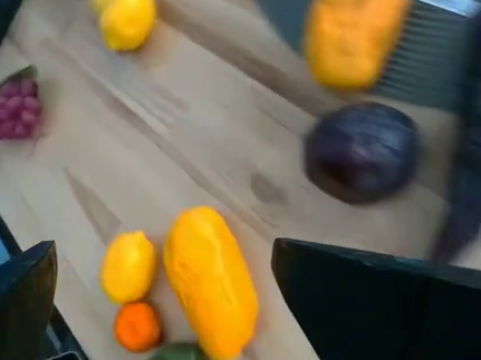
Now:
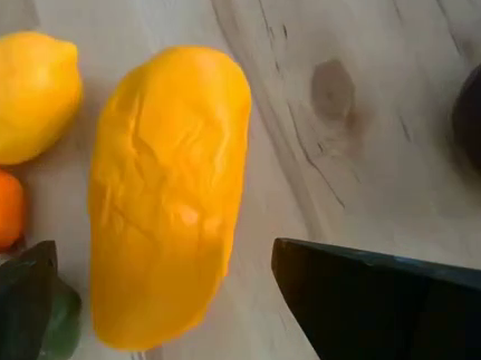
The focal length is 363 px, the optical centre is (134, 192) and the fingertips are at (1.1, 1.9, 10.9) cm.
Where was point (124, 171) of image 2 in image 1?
[182, 279]
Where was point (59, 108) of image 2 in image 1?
[148, 262]
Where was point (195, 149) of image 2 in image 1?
[205, 257]
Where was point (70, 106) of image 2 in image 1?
[152, 259]
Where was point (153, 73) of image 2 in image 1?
[177, 231]
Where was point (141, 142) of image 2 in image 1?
[183, 265]
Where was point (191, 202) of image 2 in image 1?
[213, 280]
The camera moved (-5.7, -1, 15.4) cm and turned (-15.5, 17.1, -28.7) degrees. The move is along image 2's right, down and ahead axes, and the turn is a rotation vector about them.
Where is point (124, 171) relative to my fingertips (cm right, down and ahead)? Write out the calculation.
In image 1: (182, 279)
Lens distortion: small
Corrected for the turn = (182, 279) rotated by (15.5, -17.1, 28.7) degrees = (54, 168)
Parallax in x = 54 − 124 = -70 px
Pixels from centre = 54 − 134 = -80 px
Depth = (focal length × move right − pixels from centre × move ahead) ÷ parallax = (363 × (-5.7) − (-80) × 15.4) ÷ (-70) = (-2069.1 − (-1232)) ÷ (-70) = -837.1 ÷ (-70) = 12.0 cm
Right of the camera = (x − centre x) × depth ÷ focal length = (124 − 134) × 12.0 ÷ 363 = -0.3 cm
Down from the camera = (y − centre y) × depth ÷ focal length = (171 − 192) × 12.0 ÷ 363 = -0.7 cm
Offset = (right, down, depth) − fingertips = (-0.3, -0.7, 12.0) − (1.1, 1.9, 10.9) = (-1.4, -2.6, 1.1) cm
Is that point where the fingertips would close? no
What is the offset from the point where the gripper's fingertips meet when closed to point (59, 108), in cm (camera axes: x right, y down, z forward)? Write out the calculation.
In image 1: (148, 262)
Lens distortion: small
Corrected for the turn = (148, 262) rotated by (15.5, -17.1, 28.7) degrees = (30, 138)
Parallax in y = 138 − 108 = 30 px
Pixels from centre = 138 − 192 = -54 px
Depth = (focal length × move down − pixels from centre × move ahead) ÷ parallax = (363 × (-1) − (-54) × 15.4) ÷ 30 = (-363 − (-831.6)) ÷ 30 = 468.6 ÷ 30 = 15.6 cm
Right of the camera = (x − centre x) × depth ÷ focal length = (59 − 134) × 15.6 ÷ 363 = -3.2 cm
Down from the camera = (y − centre y) × depth ÷ focal length = (108 − 192) × 15.6 ÷ 363 = -3.6 cm
Offset = (right, down, depth) − fingertips = (-3.2, -3.6, 15.6) − (1.1, 1.9, 10.9) = (-4.3, -5.5, 4.7) cm
Is that point where the fingertips would close? no
